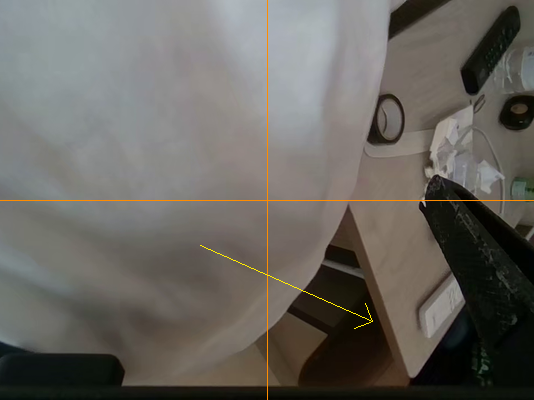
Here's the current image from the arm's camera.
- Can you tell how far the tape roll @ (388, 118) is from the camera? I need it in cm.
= 38.8
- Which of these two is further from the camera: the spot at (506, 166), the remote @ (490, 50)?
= spot at (506, 166)
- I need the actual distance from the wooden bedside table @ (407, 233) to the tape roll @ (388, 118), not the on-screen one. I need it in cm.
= 16.2
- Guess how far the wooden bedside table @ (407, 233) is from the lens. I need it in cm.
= 46.6
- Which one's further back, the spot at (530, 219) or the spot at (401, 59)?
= spot at (530, 219)
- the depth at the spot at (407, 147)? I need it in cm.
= 43.5
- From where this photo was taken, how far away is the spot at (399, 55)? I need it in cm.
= 40.6
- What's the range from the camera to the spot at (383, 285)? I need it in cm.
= 44.9
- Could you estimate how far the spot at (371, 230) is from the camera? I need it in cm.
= 41.9
